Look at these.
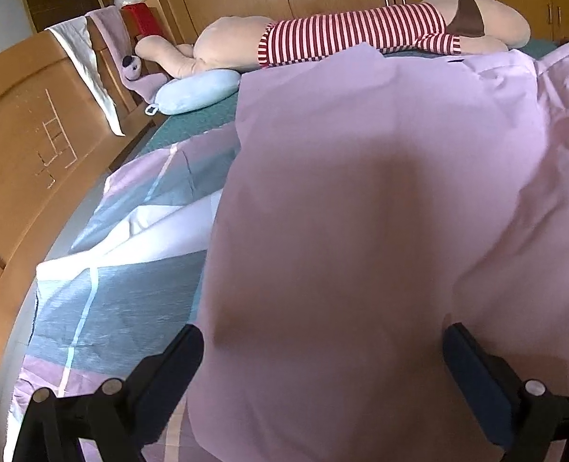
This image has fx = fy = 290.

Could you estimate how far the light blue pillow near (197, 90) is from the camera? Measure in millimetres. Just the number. 734
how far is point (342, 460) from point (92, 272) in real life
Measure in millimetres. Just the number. 400
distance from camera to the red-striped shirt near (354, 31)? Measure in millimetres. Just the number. 651
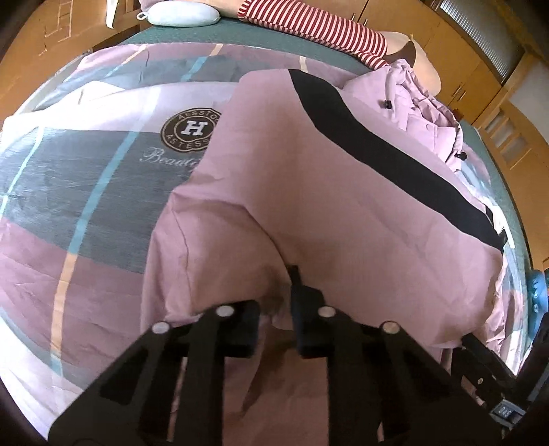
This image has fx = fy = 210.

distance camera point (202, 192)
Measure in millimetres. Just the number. 125
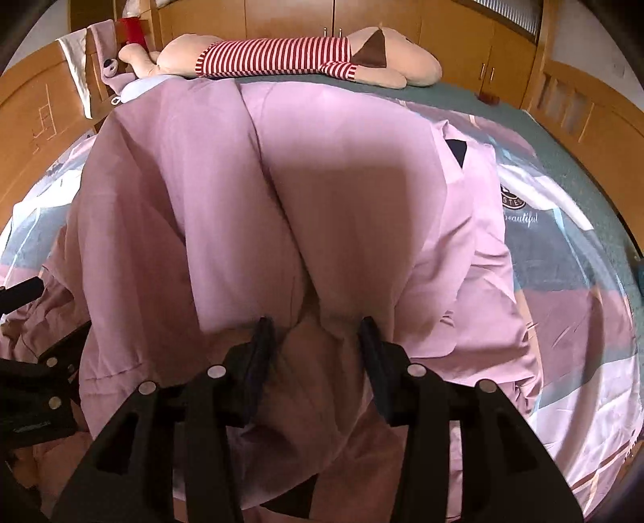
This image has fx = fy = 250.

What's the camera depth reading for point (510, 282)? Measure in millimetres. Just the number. 150
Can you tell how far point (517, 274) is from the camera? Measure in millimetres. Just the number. 203
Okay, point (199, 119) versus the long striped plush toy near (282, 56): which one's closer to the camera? point (199, 119)
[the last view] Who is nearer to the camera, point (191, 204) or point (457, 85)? point (191, 204)
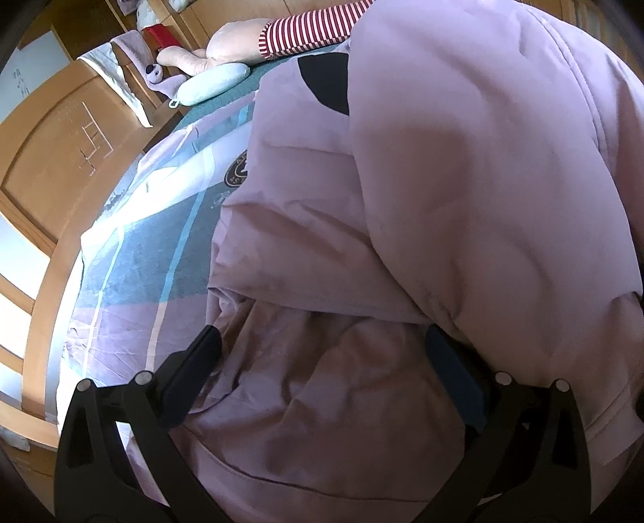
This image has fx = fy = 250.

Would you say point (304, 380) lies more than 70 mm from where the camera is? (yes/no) Yes
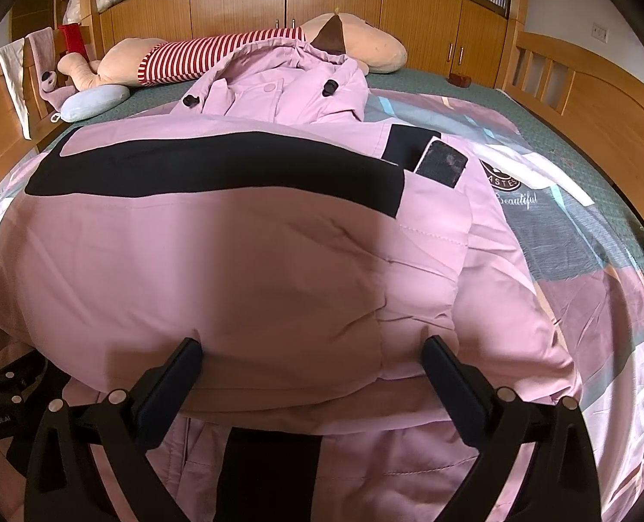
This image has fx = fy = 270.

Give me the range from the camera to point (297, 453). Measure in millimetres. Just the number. 91
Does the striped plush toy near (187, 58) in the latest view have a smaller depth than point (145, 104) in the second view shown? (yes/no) No
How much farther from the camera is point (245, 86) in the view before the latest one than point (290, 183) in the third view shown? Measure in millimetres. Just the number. 445
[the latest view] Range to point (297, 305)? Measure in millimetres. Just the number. 108
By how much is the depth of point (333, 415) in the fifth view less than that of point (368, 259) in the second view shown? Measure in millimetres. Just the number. 21
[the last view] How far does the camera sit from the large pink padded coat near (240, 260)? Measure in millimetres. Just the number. 109
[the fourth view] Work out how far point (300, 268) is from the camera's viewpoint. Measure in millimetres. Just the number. 118
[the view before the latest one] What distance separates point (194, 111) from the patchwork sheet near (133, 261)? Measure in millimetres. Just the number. 641
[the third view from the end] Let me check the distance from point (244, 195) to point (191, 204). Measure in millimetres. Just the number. 30
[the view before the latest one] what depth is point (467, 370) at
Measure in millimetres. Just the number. 66
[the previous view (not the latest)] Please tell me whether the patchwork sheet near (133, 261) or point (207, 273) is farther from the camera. patchwork sheet near (133, 261)
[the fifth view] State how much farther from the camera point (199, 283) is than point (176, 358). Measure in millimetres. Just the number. 24
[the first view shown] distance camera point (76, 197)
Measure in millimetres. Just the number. 566
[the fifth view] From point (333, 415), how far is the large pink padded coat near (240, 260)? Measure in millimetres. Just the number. 79
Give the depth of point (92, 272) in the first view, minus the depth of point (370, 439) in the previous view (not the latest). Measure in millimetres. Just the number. 279
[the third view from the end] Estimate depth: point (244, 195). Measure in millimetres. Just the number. 119
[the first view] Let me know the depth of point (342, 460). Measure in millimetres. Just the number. 88
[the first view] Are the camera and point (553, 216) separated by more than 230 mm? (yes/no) No
